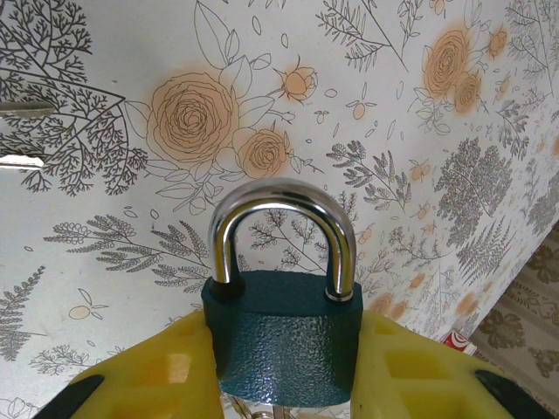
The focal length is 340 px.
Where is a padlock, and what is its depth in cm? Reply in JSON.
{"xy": [284, 329], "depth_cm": 7.8}
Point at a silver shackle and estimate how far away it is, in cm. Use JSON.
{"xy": [266, 194], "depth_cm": 7.1}
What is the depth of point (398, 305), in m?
0.351
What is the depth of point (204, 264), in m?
0.185
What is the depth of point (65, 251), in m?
0.141
